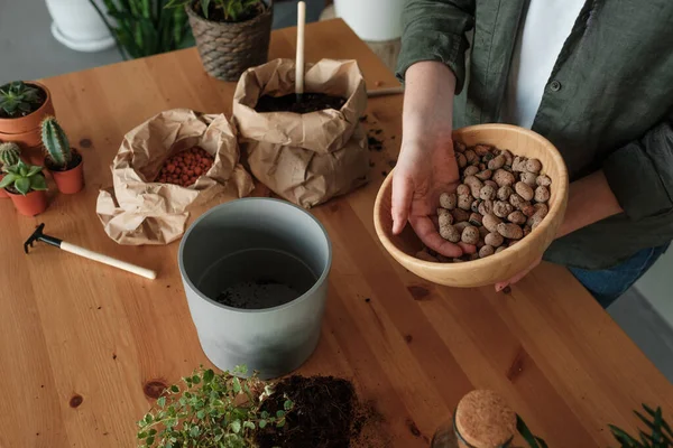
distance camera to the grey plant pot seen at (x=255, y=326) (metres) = 1.09
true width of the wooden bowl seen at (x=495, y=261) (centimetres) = 23
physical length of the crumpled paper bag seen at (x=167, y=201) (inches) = 9
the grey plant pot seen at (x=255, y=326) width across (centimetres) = 18
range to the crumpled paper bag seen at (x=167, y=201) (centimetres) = 128
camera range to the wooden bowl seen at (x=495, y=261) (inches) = 42
